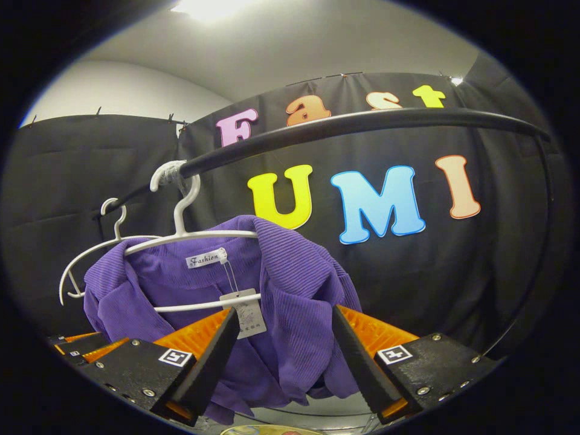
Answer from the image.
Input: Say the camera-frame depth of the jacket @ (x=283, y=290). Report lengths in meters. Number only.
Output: 0.205
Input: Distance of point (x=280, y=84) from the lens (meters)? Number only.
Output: 2.254
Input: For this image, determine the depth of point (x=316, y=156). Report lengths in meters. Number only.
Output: 0.920
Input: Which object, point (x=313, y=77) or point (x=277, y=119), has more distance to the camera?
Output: point (x=313, y=77)
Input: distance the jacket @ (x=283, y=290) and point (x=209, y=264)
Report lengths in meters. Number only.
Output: 0.099
